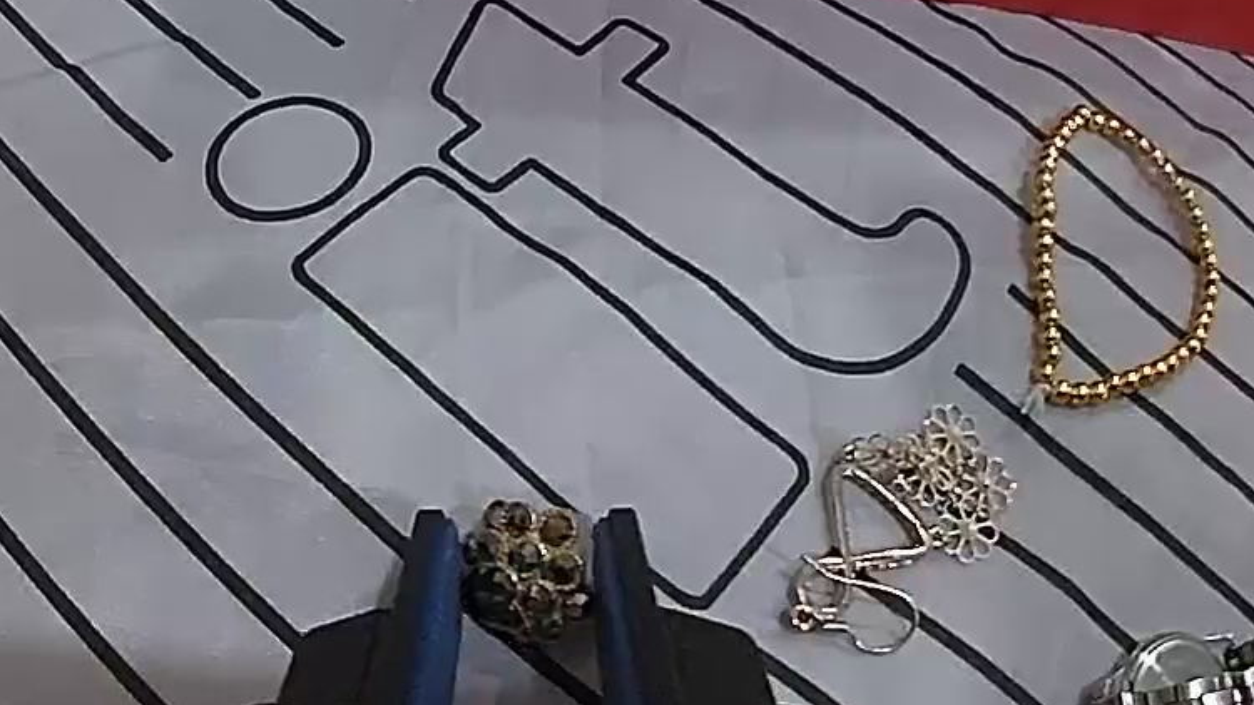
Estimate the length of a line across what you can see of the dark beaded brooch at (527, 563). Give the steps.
True size ≈ 1.8 cm
Edges: (527, 502), (527, 644)
Size in the image = 644 − 502 = 142 px
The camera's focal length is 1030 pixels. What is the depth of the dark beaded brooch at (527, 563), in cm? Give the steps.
Depth = focal length × true size / size in the image = 1030 × 1.8 / 142 = 13.1 cm
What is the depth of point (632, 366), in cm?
14.4
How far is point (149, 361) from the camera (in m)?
0.14
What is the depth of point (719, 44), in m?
0.18
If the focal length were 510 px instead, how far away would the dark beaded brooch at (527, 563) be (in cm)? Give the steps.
Depth = focal length × true size / size in the image = 510 × 1.8 / 142 = 6.5 cm
